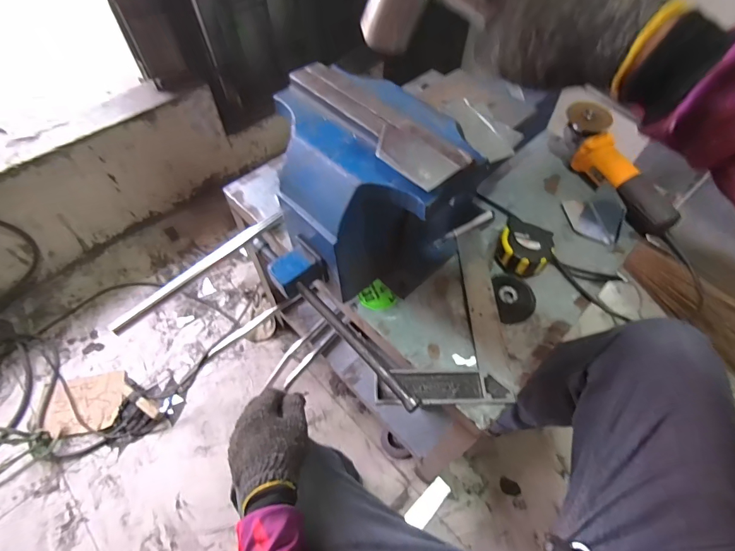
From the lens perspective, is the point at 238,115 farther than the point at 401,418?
Yes

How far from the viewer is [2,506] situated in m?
0.902

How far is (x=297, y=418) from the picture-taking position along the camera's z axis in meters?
0.493

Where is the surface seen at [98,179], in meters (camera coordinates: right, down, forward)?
(-0.800, -0.286, 1.160)

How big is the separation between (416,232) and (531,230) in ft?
0.613

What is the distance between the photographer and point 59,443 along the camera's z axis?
97.0cm

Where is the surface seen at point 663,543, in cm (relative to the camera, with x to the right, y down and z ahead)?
(30.4, 27.5, 40.2)

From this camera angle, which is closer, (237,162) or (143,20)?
(143,20)

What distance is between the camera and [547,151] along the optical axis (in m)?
0.803

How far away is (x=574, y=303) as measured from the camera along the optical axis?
0.610 m

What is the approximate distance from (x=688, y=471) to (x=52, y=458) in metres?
1.258

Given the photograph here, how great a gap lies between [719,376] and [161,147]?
1.411 metres

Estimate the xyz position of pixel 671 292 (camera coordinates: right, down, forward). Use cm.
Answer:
(91.4, 5.2, 117.4)

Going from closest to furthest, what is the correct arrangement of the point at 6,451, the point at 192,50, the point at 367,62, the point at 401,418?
the point at 401,418 < the point at 6,451 < the point at 192,50 < the point at 367,62

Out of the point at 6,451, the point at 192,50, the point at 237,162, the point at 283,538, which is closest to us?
the point at 283,538

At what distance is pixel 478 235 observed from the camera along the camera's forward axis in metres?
0.665

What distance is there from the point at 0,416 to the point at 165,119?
0.921 m

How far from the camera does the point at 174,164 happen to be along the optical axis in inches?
51.26

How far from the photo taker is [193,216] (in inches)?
57.89

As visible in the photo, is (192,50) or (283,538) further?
(192,50)

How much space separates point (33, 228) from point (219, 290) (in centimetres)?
54.0

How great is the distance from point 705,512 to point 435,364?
1.035 feet

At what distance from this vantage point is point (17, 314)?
3.805ft
